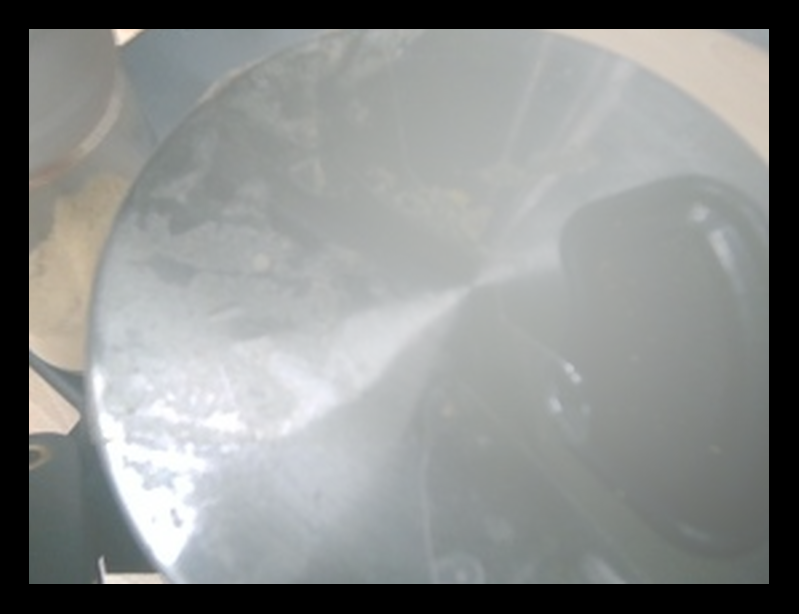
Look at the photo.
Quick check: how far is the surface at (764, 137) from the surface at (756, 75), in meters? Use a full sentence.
The 3D distance between the surface at (764, 137) and the surface at (756, 75) comes to 0.039 metres.
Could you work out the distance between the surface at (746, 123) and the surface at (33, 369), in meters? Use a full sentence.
The segment joining the surface at (746, 123) and the surface at (33, 369) has a length of 0.322 metres.
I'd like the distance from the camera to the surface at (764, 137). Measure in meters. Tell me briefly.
The surface at (764, 137) sits 0.284 metres from the camera.
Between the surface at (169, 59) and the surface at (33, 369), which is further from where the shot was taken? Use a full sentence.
Comparing the surface at (169, 59) and the surface at (33, 369), the more distant object is the surface at (169, 59).
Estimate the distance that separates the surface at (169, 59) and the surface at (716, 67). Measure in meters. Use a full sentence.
From the surface at (169, 59) to the surface at (716, 67) it is 0.267 metres.
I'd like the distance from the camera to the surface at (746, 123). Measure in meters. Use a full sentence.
The distance from the camera to the surface at (746, 123) is 0.285 metres.
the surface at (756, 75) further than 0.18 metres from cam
Yes
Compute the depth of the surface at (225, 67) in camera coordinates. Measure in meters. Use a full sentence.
From the lens, the surface at (225, 67) is about 0.271 metres away.
